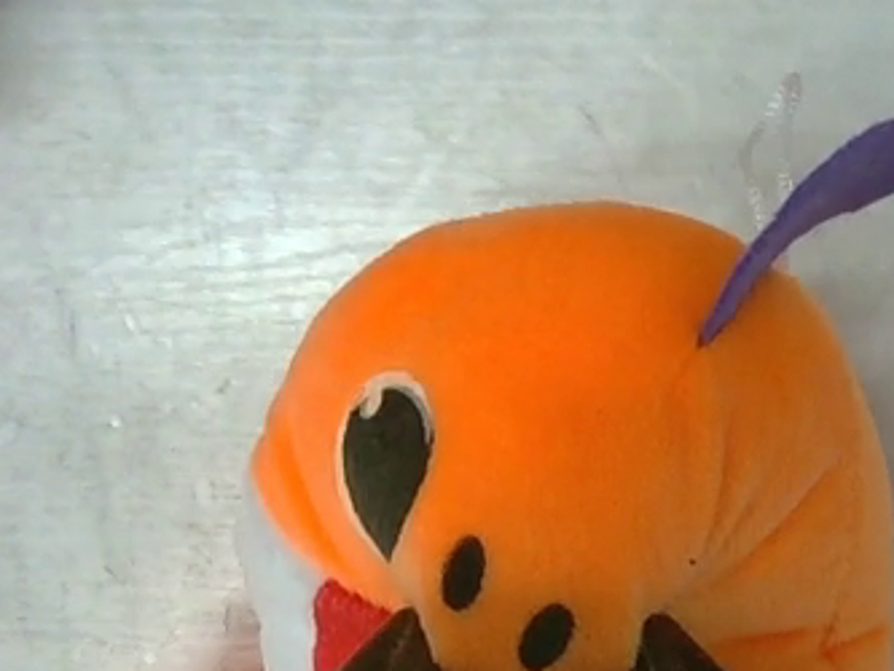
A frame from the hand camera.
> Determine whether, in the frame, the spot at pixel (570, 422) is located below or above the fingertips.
above
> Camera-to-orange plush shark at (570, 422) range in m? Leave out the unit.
0.12
